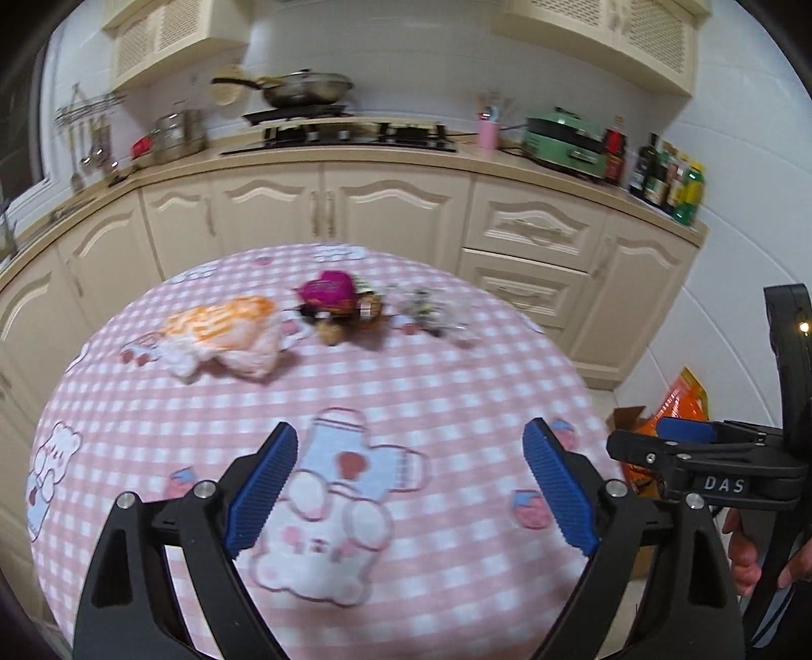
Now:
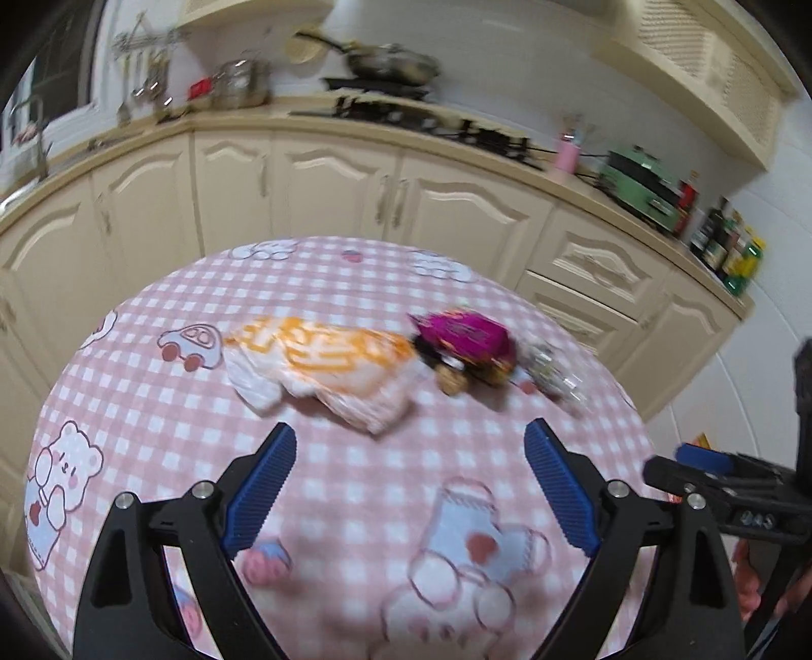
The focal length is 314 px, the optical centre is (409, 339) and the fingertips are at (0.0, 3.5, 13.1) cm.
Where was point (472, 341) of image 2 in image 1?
[328, 292]
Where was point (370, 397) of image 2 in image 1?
[250, 348]
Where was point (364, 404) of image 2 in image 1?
[247, 354]
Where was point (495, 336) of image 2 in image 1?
[342, 283]
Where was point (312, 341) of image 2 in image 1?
[210, 317]
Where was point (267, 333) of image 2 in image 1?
[183, 320]
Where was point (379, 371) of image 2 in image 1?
[250, 325]
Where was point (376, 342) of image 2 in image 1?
[245, 303]
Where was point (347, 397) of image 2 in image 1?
[234, 351]
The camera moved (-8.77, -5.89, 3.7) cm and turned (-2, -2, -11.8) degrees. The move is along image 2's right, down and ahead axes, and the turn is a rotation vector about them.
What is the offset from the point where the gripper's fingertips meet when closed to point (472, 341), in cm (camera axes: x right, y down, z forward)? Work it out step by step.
Same point in image 1: (328, 292)
Lens distortion: small
Corrected for the turn = (328, 292) rotated by (2, 2, 11.8) degrees = (351, 267)
Disparity in x = 351 - 472 = -121 px
Pixels from centre = 351 - 409 = -58 px
Depth = (focal length × move right - pixels from centre × move ahead) / disparity = (314 × (-8.77) - (-58) × 3.7) / (-121) = (-2753.78 - (-214.6)) / (-121) = -2539.18 / (-121) = 21.0 cm
Right of the camera = (x - centre x) × depth / focal length = (472 - 409) × 21.0 / 314 = 4.2 cm
Down from the camera = (y - centre y) × depth / focal length = (341 - 339) × 21.0 / 314 = 0.1 cm
Offset = (right, down, depth) - fingertips = (4.2, 0.1, 21.0) - (0.0, 3.5, 13.1) = (4.2, -3.4, 7.9) cm
Between the fingers? no
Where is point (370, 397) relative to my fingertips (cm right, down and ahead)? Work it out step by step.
Same point in image 1: (250, 348)
Lens distortion: too large to triangulate
Depth ≈ 18.1 cm
Right of the camera = (x - centre x) × depth / focal length = (370 - 409) × 18.1 / 314 = -2.2 cm
Down from the camera = (y - centre y) × depth / focal length = (397 - 339) × 18.1 / 314 = 3.3 cm
Offset = (right, down, depth) - fingertips = (-2.2, 3.3, 18.1) - (0.0, 3.5, 13.1) = (-2.2, -0.2, 5.0) cm
Between the fingers? no
